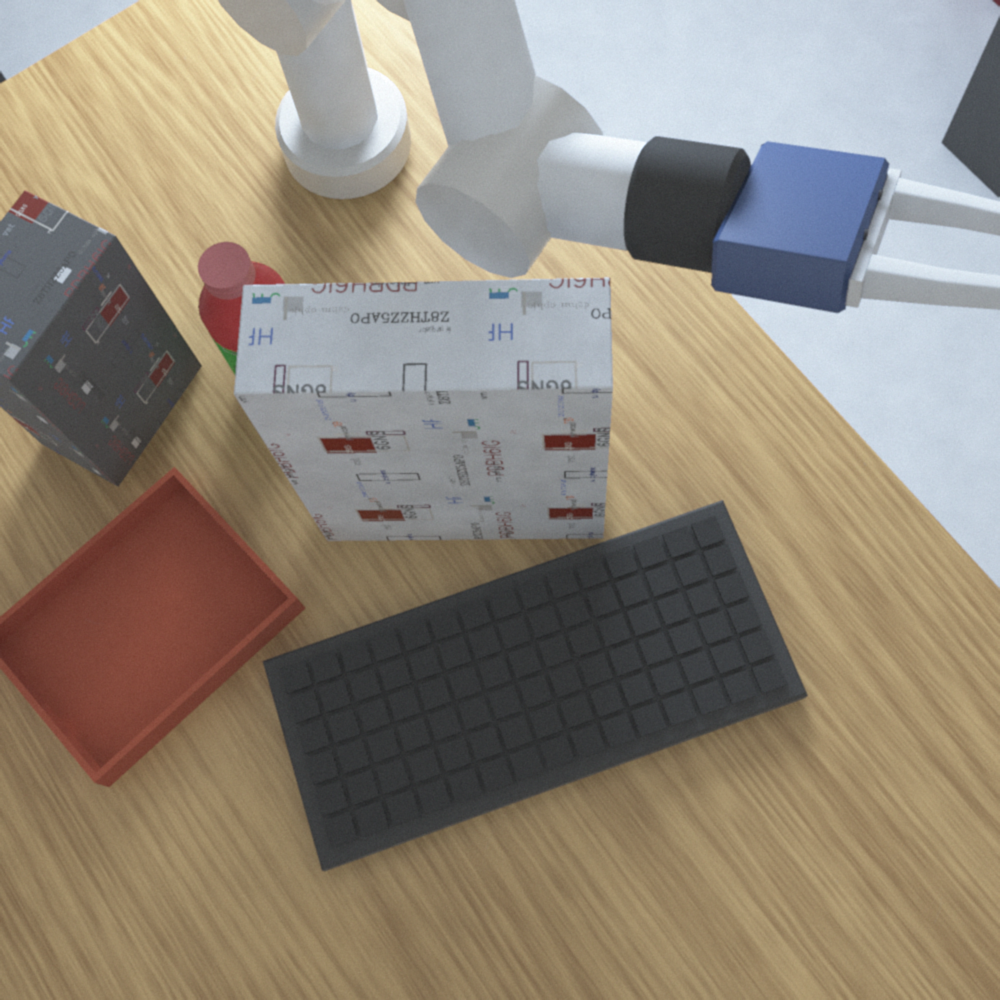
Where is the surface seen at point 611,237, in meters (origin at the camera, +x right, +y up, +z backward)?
(0.055, 0.130, -0.615)

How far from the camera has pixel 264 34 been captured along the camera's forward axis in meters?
0.735

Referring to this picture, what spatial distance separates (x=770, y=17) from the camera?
80.54 inches

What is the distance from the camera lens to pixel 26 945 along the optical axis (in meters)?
0.723

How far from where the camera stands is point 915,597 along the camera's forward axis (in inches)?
29.92

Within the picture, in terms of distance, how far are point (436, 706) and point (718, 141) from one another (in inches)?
57.75

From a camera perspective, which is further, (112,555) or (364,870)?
(112,555)

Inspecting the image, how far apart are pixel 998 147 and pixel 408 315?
1536 millimetres

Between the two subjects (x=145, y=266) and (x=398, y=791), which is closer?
(x=398, y=791)

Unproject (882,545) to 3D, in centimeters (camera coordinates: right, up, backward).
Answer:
(23.7, -2.8, -77.2)

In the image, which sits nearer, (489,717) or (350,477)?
(350,477)

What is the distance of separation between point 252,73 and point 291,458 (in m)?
0.400

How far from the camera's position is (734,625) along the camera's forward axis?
0.744 metres

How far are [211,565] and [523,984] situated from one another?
0.316m

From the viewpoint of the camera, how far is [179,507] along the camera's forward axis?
31.68 inches

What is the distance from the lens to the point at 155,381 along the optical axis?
2.605ft

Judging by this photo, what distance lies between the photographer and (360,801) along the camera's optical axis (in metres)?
0.723
